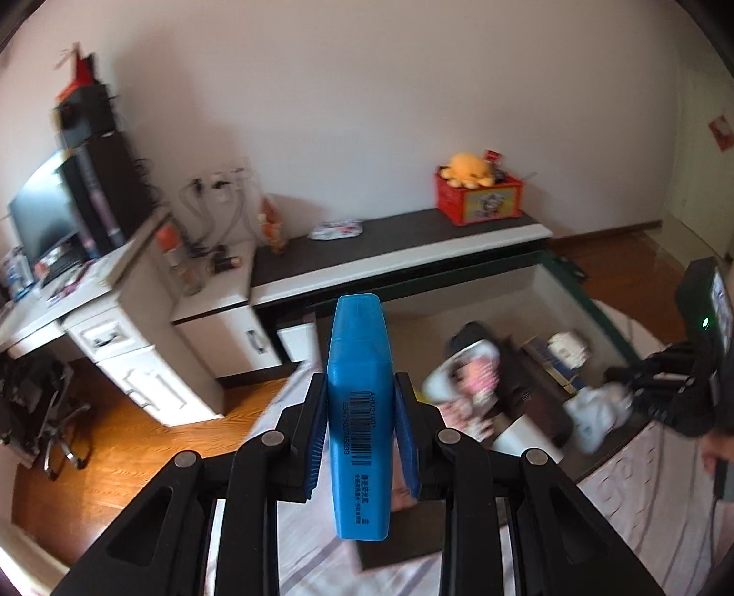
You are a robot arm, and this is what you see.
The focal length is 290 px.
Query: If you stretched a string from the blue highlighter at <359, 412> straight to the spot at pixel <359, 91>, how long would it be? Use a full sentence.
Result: As the crow flies, the blue highlighter at <359, 412> to the spot at pixel <359, 91> is 112.2 centimeters.
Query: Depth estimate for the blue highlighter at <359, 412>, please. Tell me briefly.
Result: The depth of the blue highlighter at <359, 412> is 10.2 centimeters.
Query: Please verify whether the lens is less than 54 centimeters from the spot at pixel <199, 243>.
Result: no
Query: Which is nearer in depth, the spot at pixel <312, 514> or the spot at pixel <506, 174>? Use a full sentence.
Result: Out of the spot at pixel <312, 514> and the spot at pixel <506, 174>, closest to the camera is the spot at pixel <312, 514>.
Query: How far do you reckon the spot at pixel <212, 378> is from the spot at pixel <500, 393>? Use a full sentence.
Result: The spot at pixel <500, 393> lies at a distance from the spot at pixel <212, 378> of about 113.0 centimeters.
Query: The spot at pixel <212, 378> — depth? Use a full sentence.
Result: In camera coordinates, the spot at pixel <212, 378> has a depth of 104.3 centimeters.
